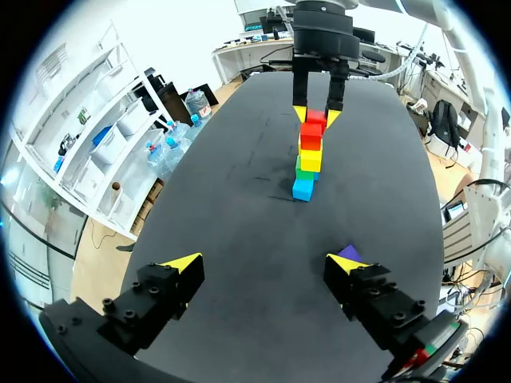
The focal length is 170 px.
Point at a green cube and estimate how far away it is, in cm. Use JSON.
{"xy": [302, 175], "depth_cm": 27.3}
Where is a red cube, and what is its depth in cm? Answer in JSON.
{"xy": [311, 135], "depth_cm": 21.4}
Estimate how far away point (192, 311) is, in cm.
22.8
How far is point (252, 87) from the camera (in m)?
0.601
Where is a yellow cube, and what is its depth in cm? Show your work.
Position in the image: (309, 157)
Endpoints: (300, 155), (322, 155)
Apparent span = 322 − 300 = 22 px
Actual span ≈ 3.2 cm
Distance from the camera = focal length × actual span ÷ apparent span = 170 × 3.2 ÷ 22 = 24.7 cm
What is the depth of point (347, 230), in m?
0.254
